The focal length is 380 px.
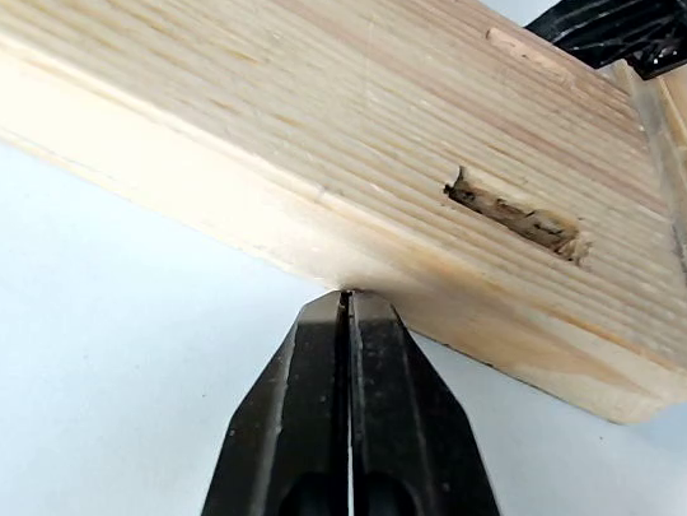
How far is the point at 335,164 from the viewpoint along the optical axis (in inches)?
3.29

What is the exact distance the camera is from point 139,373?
8.2 cm

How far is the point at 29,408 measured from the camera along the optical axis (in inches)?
2.90

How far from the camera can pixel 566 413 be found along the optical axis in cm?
10.9

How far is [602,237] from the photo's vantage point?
10.2 centimetres

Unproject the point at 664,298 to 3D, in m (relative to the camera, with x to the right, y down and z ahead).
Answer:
(0.079, 0.010, 0.096)

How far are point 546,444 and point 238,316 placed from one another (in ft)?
0.288

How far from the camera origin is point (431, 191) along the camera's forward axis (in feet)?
0.291

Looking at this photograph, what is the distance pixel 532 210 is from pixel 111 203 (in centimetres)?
10.8

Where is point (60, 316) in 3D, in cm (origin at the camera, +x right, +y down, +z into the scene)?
(-6.2, 1.3, 8.3)

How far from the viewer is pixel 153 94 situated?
0.080 metres

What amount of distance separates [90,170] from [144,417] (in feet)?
0.199

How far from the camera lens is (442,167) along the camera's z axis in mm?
94

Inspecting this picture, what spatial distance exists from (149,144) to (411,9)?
10.1cm

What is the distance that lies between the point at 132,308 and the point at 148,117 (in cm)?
4.2

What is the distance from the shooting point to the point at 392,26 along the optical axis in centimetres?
12.4

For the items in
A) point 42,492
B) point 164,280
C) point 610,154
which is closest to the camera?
point 42,492

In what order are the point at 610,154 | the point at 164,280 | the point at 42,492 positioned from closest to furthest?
1. the point at 42,492
2. the point at 164,280
3. the point at 610,154

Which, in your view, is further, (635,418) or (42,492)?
(635,418)

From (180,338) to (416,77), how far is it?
0.095m

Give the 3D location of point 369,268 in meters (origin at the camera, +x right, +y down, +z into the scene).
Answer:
(0.006, 0.002, 0.088)

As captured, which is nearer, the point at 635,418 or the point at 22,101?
the point at 22,101
